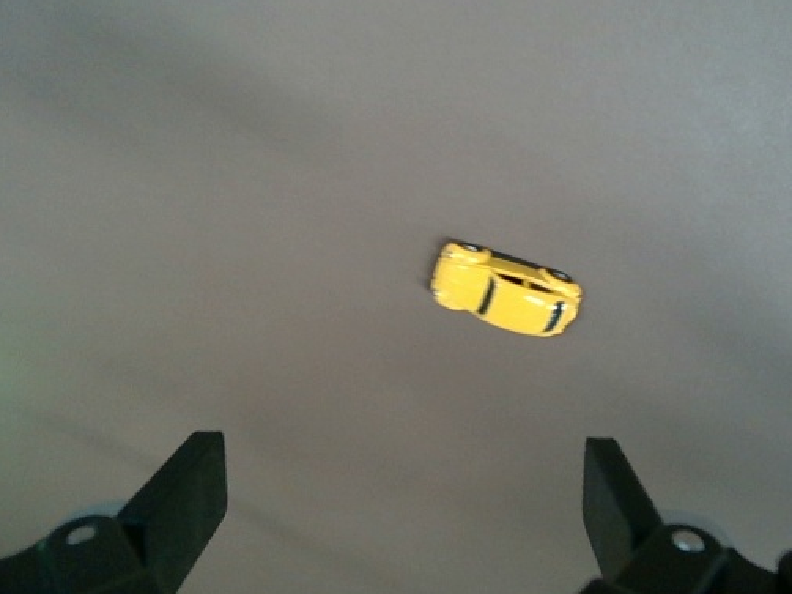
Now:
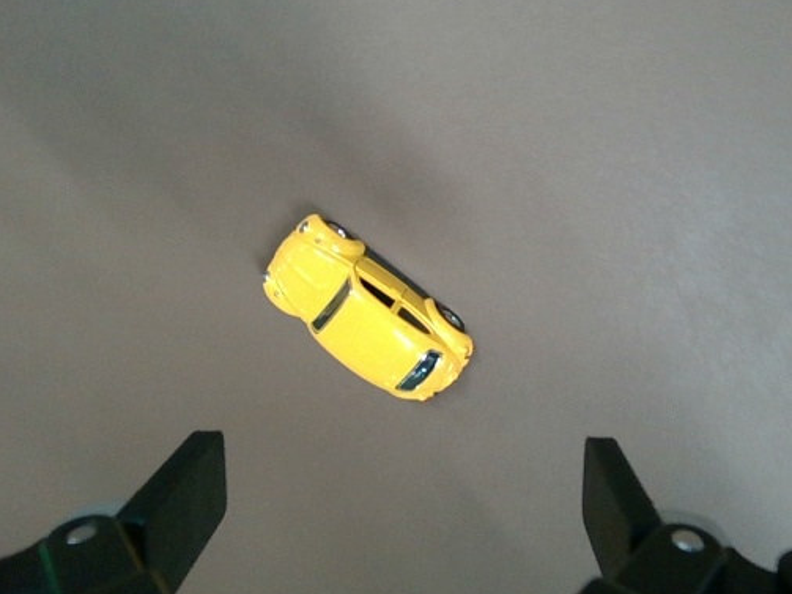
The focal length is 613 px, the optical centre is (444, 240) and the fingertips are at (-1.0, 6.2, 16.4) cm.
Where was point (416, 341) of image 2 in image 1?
[545, 299]
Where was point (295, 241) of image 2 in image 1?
[445, 264]
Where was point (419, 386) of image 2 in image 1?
[556, 325]
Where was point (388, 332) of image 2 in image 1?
[527, 301]
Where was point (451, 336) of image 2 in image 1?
[565, 288]
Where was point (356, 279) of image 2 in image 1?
[495, 275]
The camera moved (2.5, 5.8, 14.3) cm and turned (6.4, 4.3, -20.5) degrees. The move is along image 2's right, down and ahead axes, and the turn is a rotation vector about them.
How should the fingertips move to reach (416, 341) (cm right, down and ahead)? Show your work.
Match in image 1: (545, 299)
Lens distortion: small
Corrected for the turn = (545, 299) rotated by (-6.4, -4.3, 20.5) degrees = (461, 391)
Parallax in y = 391 − 341 = 50 px
Pixels from centre = 391 − 240 = 151 px
Depth = (focal length × move down − pixels from centre × move ahead) ÷ parallax = (613 × 5.8 − 151 × 14.3) ÷ 50 = (3555.4 − 2159.3) ÷ 50 = 1396.1 ÷ 50 = 27.9 cm
Right of the camera = (x − centre x) × depth ÷ focal length = (416 − 444) × 27.9 ÷ 613 = -1.3 cm
Down from the camera = (y − centre y) × depth ÷ focal length = (341 − 240) × 27.9 ÷ 613 = 4.6 cm
Offset = (right, down, depth) − fingertips = (-1.3, 4.6, 27.9) − (-1.0, 6.2, 16.4) = (-0.3, -1.6, 11.5) cm
Between the fingers? no
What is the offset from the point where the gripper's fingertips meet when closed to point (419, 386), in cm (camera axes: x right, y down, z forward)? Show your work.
Match in image 1: (556, 325)
Lens distortion: small
Corrected for the turn = (556, 325) rotated by (-6.4, -4.3, 20.5) degrees = (463, 420)
Parallax in x = 463 − 419 = 44 px
Pixels from centre = 463 − 444 = 19 px
Depth = (focal length × move right − pixels from centre × move ahead) ÷ parallax = (613 × 2.5 − 19 × 14.3) ÷ 44 = (1532.5 − 271.7) ÷ 44 = 1260.8 ÷ 44 = 28.7 cm
Right of the camera = (x − centre x) × depth ÷ focal length = (419 − 444) × 28.7 ÷ 613 = -1.2 cm
Down from the camera = (y − centre y) × depth ÷ focal length = (386 − 240) × 28.7 ÷ 613 = 6.8 cm
Offset = (right, down, depth) − fingertips = (-1.2, 6.8, 28.7) − (-1.0, 6.2, 16.4) = (-0.2, 0.6, 12.3) cm
Between the fingers? no
